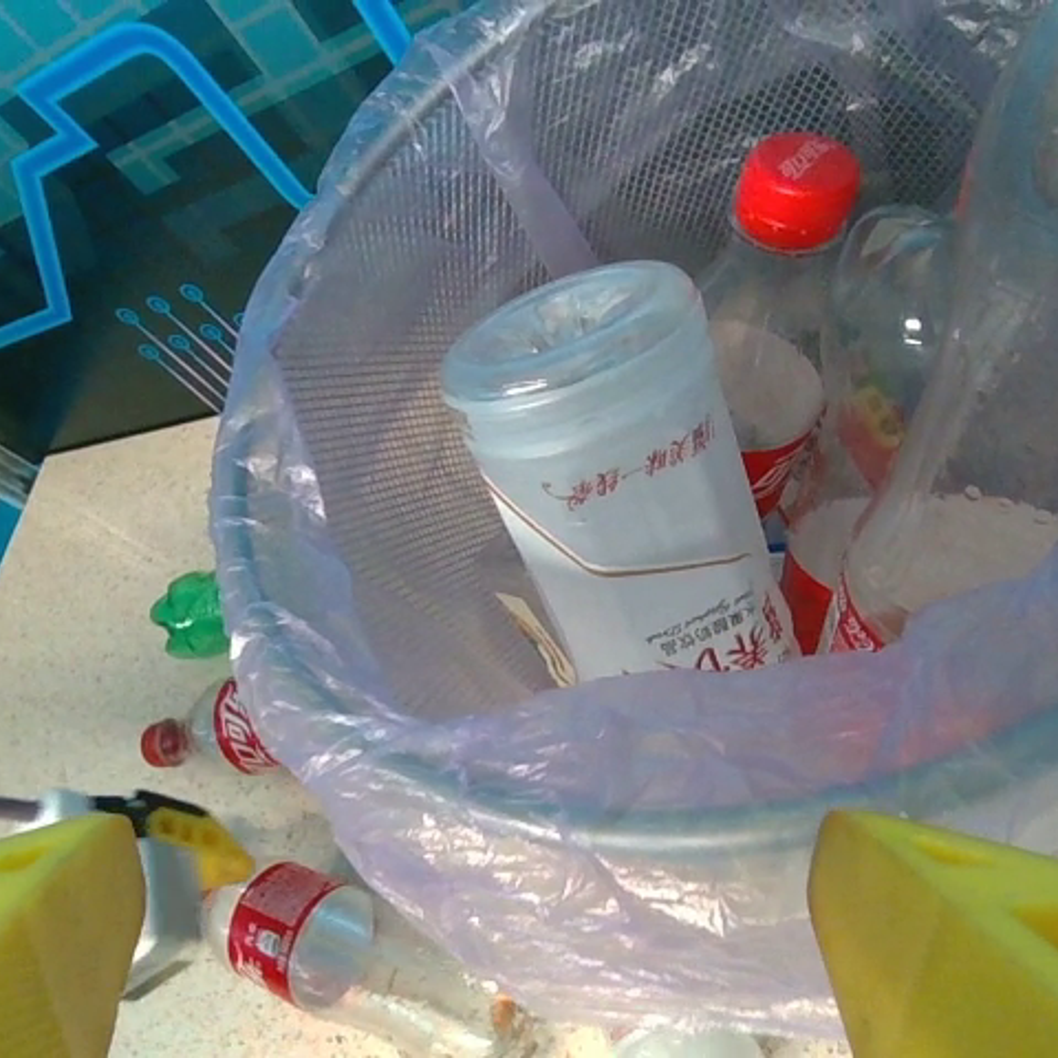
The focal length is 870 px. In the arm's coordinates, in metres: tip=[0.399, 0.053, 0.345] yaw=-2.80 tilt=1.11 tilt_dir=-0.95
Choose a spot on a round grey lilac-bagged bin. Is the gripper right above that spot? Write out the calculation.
Round grey lilac-bagged bin: pixel (415, 728)
Going straight down, the gripper lands at: (653, 933)
Error right in the picture ≈ -0.044 m
Error up in the picture ≈ 0.041 m
Picture right, in the arm's axes = (cos(yaw), sin(yaw)) = (cos(-2.80), sin(-2.80)) = (-0.942, -0.335)
Picture up, in the arm's axes = (-sin(yaw), cos(yaw)) = (0.335, -0.942)
Move = error right * picture right + error up * picture up = -0.044 * (-0.942, -0.335) + 0.041 * (0.335, -0.942) = (0.055, -0.024) m
Target = tip + move = (0.399, 0.053) + (0.055, -0.024) = (0.454, 0.029) m
Distance to move = sqrt(0.055^2 + (-0.024)^2) = 0.060 m
Lined up (within 0.02 m)? 0.060 >= 0.02, so no
